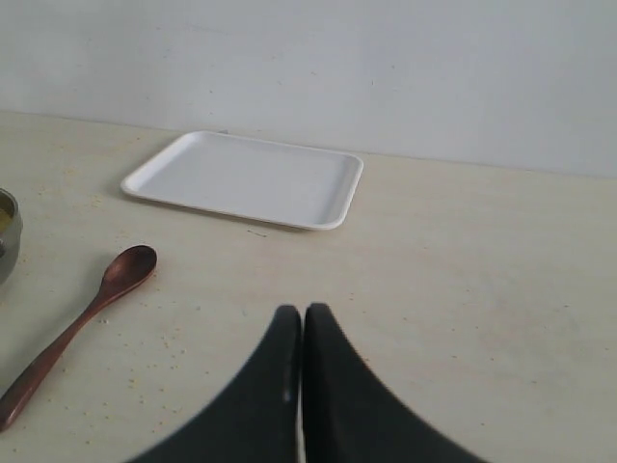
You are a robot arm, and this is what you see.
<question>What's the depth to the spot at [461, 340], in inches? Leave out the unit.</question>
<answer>14.9</answer>
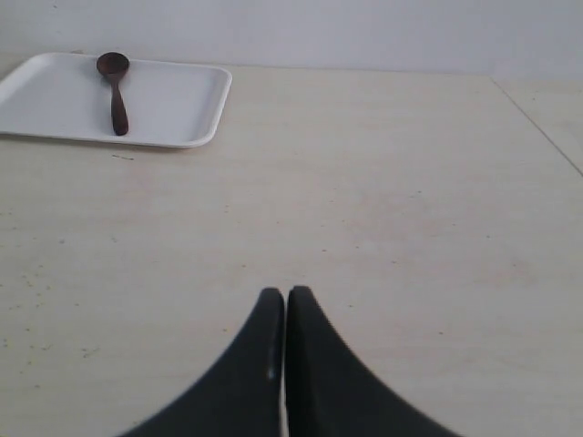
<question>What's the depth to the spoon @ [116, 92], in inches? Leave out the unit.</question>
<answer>20.7</answer>
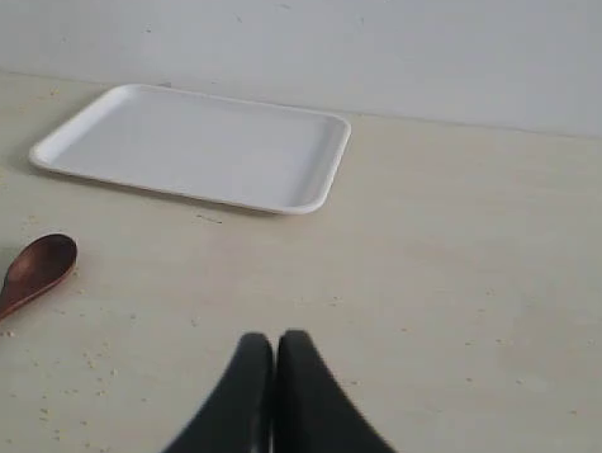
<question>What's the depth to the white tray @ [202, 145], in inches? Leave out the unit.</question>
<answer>23.0</answer>
